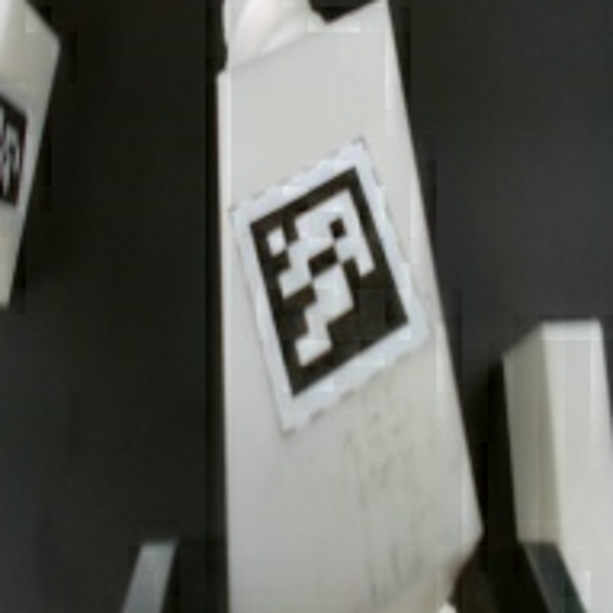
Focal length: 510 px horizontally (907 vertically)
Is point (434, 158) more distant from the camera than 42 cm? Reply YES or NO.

NO.

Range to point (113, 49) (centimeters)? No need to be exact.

20

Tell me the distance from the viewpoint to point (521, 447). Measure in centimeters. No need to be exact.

18

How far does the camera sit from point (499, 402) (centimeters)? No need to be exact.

19

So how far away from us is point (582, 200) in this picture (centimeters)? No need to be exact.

21

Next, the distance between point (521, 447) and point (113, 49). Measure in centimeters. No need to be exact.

18

